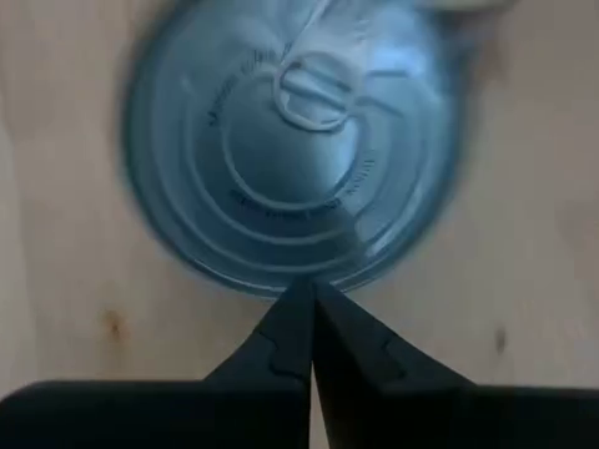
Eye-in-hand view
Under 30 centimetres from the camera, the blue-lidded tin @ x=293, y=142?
yes
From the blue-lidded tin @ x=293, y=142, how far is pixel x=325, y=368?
My estimate is 7 centimetres.
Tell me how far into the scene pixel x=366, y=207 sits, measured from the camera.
The depth is 13 centimetres.
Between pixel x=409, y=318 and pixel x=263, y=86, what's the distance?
approx 9 centimetres
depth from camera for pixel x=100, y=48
14 centimetres or so.
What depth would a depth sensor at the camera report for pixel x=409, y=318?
Estimated at 14 centimetres.
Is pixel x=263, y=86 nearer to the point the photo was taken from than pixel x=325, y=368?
no
